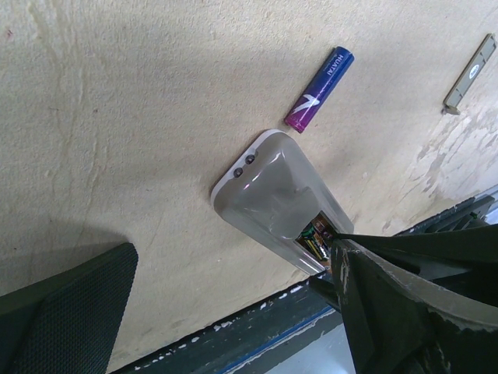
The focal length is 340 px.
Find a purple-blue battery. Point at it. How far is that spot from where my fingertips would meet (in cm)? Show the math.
Where the fingertips would meet: pixel (237, 245), depth ≈ 14.8 cm
Purple-blue battery: pixel (329, 74), depth ≈ 15.4 cm
Forward = object depth − fingertip depth = 15.4 − 14.8 = 0.6 cm
Right of the fingertips ≈ 4.2 cm
Down from the fingertips ≈ -7.8 cm
Distance = √(forward² + right² + down²) = √(0.6² + 4.2² + (-7.8)²) = 8.9 cm
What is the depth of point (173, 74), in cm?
11.8
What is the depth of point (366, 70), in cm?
18.0
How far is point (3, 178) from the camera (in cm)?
10.3
